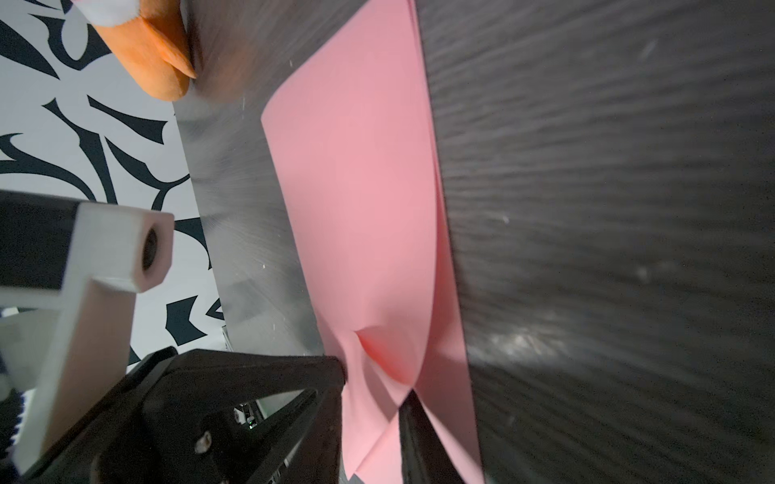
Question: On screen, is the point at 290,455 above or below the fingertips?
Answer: The point at 290,455 appears below the fingertips in the frame.

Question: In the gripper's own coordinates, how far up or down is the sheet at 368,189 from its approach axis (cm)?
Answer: You'd move 6.3 centimeters up.

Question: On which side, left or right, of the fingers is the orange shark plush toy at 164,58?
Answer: I'd say left.

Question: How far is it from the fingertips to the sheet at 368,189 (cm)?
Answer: approx 6.8 centimeters

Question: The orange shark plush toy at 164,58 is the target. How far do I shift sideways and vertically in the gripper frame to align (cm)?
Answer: It's 18.4 centimeters left and 11.9 centimeters up.

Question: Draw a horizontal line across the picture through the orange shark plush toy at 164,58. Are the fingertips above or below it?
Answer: The fingertips appear below the orange shark plush toy at 164,58 in the picture.

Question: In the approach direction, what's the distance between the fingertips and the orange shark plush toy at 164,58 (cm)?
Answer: Approximately 23.1 centimeters.

